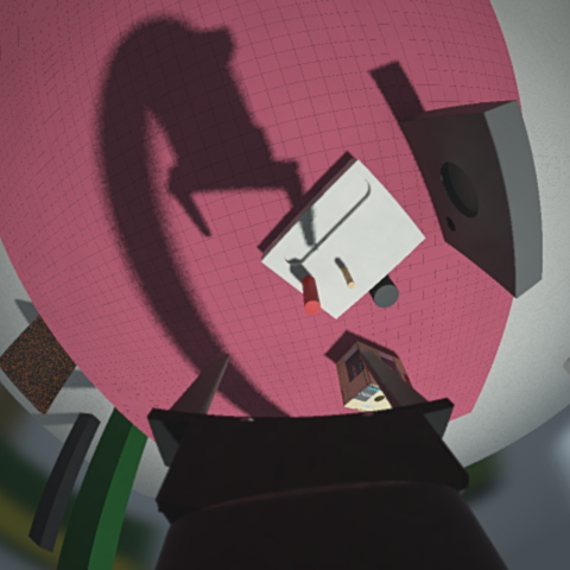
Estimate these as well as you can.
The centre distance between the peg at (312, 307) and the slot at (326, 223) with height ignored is 0.052 m.
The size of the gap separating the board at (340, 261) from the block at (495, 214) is 0.024 m.
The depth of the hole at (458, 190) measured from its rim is 0.008 m.
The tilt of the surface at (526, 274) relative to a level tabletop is 0 degrees.
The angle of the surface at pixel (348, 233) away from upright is 90 degrees.
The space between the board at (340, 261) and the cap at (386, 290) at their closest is 0.004 m.
